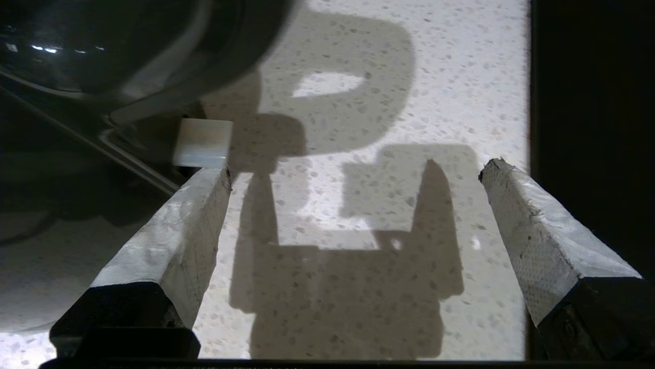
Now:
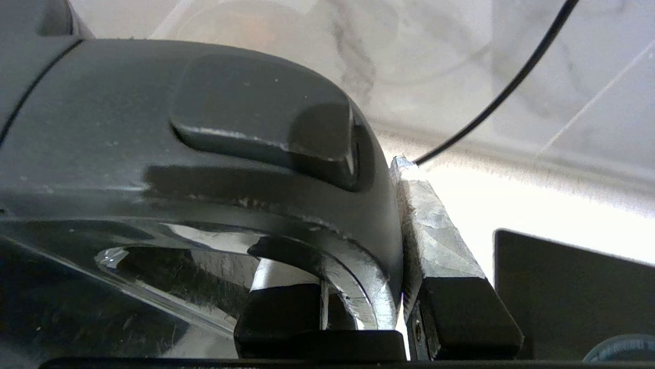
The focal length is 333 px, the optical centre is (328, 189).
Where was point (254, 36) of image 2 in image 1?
out of view
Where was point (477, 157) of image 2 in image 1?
out of view
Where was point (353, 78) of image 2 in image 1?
out of view
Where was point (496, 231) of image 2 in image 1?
out of view
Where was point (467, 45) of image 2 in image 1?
out of view
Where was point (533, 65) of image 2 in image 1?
out of view
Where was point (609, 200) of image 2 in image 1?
out of view
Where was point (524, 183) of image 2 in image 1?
out of view
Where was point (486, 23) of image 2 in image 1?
out of view
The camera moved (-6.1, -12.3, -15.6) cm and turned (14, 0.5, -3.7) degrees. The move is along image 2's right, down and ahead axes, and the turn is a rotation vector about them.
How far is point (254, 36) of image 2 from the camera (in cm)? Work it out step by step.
In image 1: out of view, so can't triangulate
Depth ≈ 32.6 cm
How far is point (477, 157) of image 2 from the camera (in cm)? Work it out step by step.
In image 1: out of view, so can't triangulate
Depth ≈ 39.9 cm
